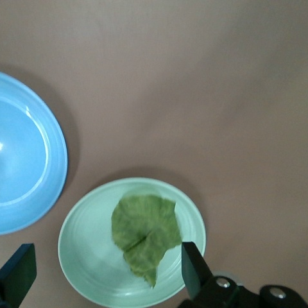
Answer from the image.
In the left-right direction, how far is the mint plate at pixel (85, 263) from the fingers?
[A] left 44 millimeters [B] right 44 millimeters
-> A
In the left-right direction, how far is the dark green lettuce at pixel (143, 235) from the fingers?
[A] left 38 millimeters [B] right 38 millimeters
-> B
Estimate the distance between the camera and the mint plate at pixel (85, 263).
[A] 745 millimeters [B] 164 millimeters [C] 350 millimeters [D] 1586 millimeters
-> C
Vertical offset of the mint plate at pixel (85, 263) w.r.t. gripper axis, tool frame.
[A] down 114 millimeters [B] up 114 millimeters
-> A
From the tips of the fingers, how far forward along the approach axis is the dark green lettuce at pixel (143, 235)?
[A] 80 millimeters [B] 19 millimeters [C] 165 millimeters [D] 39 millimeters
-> C
